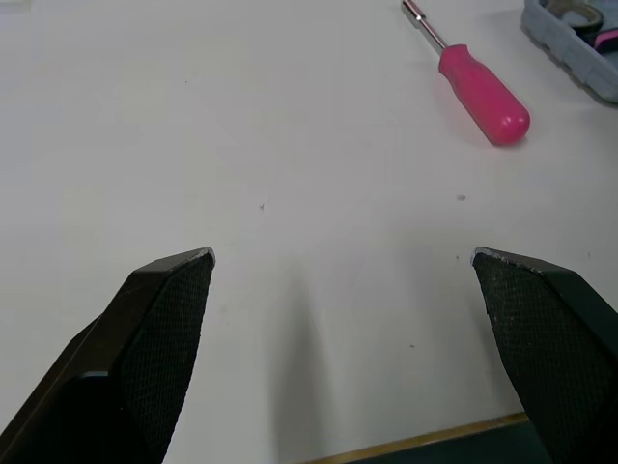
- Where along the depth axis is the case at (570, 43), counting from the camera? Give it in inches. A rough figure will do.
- roughly 10 in
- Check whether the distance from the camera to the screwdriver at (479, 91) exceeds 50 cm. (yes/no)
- no
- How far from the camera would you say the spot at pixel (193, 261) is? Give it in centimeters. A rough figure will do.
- roughly 9 cm
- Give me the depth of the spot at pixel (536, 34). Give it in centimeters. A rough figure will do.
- roughly 28 cm
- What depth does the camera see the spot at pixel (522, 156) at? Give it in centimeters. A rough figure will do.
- roughly 21 cm
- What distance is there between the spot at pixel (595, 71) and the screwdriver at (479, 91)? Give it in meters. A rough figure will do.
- roughly 0.08 m
